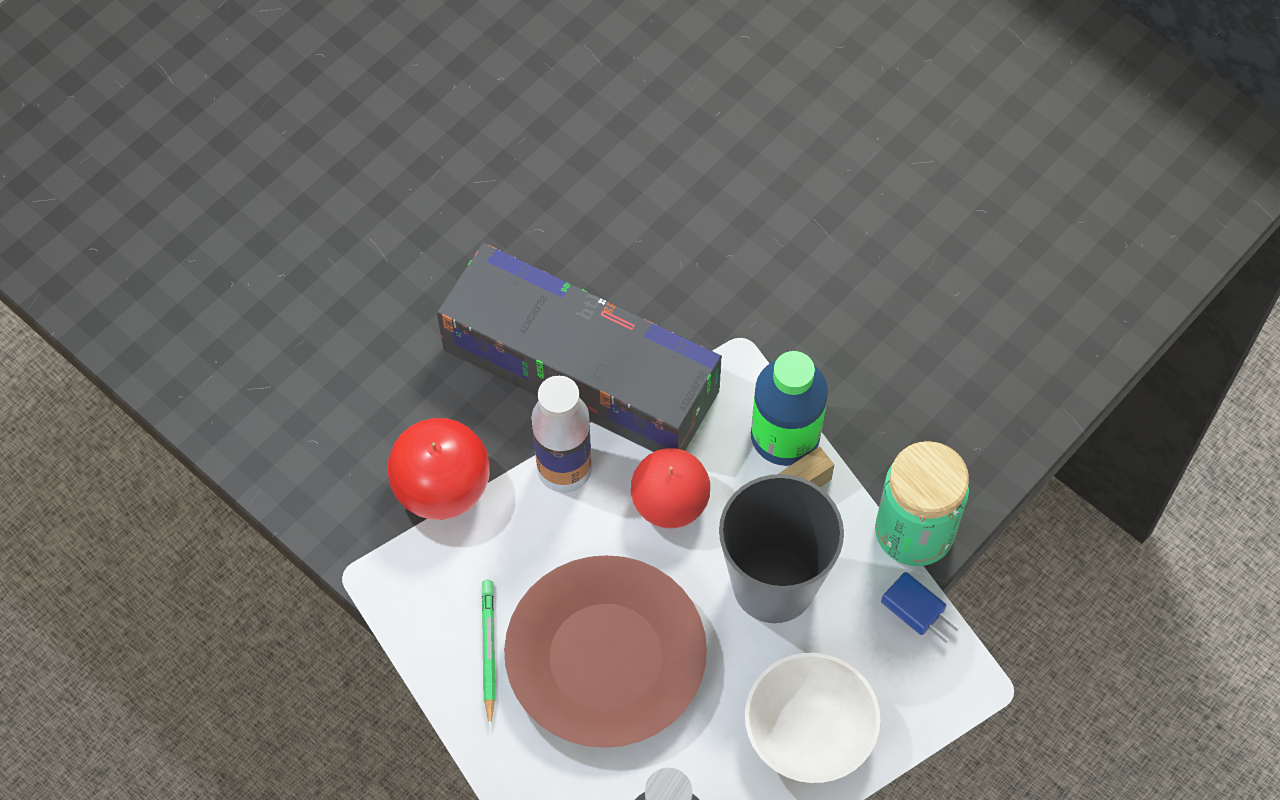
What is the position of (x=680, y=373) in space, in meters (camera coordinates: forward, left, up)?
(1.706, -0.031, 0.020)

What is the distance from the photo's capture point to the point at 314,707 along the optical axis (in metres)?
2.544

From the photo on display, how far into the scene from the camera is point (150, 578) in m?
2.614

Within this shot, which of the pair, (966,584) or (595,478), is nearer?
(595,478)

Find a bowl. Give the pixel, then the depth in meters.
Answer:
(812,717), 1.650 meters

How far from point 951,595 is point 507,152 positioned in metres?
0.976

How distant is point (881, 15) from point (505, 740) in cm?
72.2

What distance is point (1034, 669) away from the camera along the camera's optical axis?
2.562 m

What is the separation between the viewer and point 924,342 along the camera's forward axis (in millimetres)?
1792

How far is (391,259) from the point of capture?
182.6cm

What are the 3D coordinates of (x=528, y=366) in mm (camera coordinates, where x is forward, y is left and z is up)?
(1730, 87, 26)

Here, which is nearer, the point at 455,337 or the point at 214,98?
the point at 455,337

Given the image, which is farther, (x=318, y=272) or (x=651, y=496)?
(x=318, y=272)

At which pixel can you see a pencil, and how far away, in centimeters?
(488, 648), 167.0 centimeters

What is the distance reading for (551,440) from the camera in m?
1.651

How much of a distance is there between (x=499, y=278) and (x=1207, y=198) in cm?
59.7

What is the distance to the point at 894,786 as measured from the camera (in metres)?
2.502

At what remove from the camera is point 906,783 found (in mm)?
2504

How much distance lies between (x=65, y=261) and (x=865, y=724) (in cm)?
75.4
